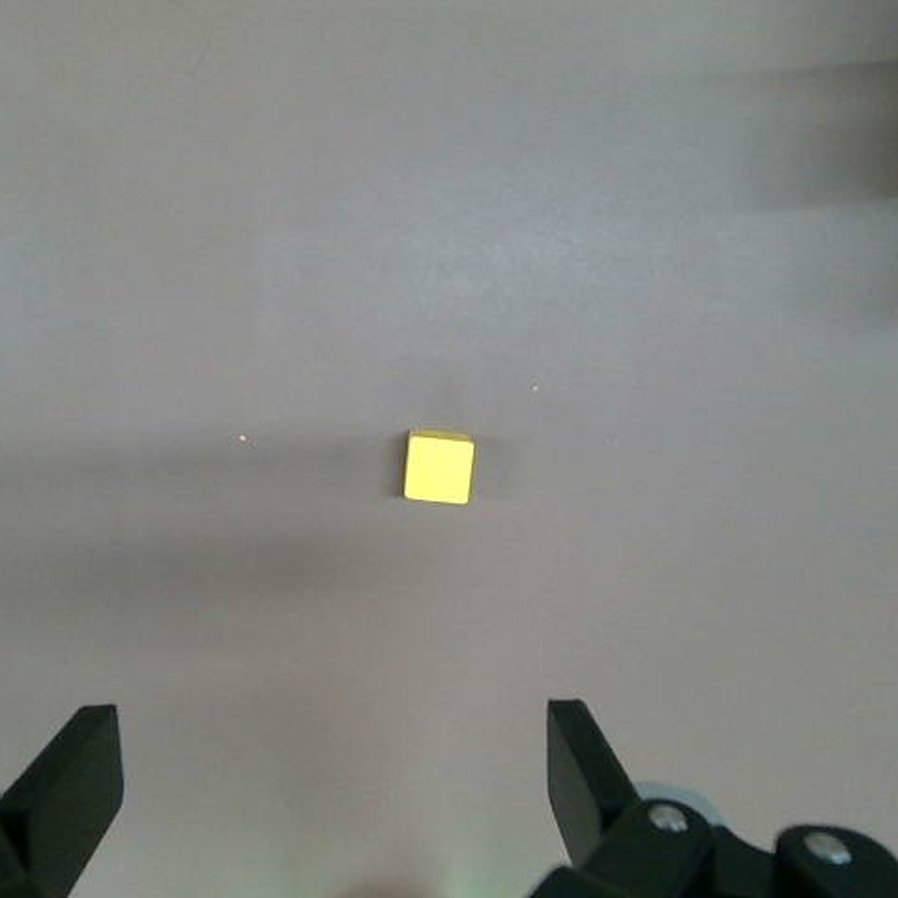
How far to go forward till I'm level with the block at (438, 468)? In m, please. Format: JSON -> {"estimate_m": 0.403}
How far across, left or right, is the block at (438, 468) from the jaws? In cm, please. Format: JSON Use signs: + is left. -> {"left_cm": -5.8}
